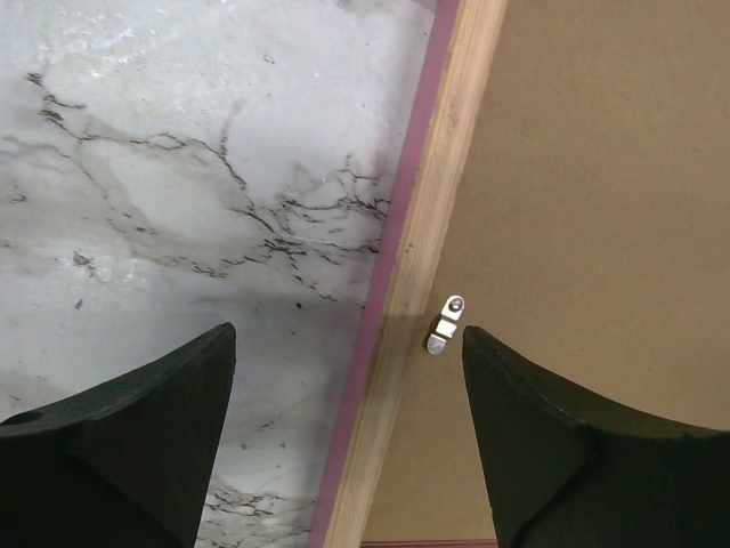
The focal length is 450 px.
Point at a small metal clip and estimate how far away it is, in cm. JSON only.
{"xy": [445, 330], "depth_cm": 16.9}
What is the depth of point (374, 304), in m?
0.165
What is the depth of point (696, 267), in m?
0.196
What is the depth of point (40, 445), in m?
0.060
